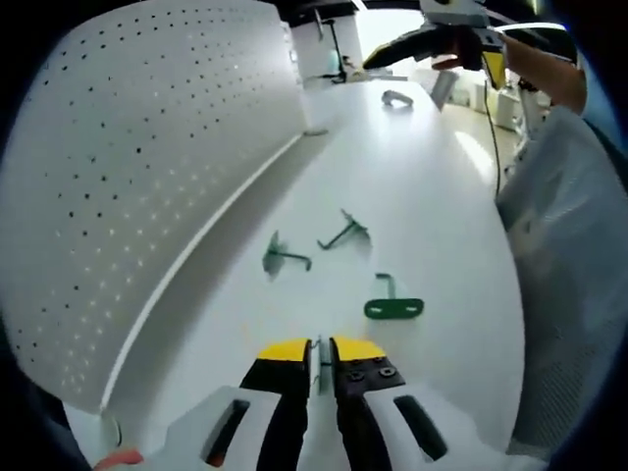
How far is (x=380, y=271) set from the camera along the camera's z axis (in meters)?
0.176

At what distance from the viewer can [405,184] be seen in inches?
10.07

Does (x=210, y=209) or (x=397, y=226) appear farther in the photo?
(x=210, y=209)

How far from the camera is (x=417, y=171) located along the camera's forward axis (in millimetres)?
275

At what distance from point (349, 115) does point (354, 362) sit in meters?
0.644

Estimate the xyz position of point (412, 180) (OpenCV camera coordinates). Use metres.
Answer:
(0.132, -0.084, 0.261)

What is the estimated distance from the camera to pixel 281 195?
0.290 metres

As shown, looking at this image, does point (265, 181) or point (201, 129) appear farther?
point (265, 181)

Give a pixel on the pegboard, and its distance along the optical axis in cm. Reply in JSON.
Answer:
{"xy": [146, 166], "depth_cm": 16.4}

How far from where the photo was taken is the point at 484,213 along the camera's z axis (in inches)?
7.61

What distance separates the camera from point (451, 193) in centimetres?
22.7

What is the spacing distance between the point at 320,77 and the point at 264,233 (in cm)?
208.5

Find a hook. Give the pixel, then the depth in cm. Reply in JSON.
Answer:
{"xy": [320, 345], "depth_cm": 14.1}

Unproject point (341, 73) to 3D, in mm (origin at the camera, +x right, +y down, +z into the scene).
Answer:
(248, -1697, 1608)

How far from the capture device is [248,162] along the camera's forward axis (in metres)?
0.327

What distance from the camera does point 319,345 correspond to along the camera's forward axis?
0.464 feet

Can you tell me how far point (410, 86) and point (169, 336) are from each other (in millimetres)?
1638

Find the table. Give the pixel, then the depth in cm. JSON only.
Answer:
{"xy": [422, 196], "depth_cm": 23.3}

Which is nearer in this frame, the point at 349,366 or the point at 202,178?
the point at 349,366

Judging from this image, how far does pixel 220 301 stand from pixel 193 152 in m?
0.191
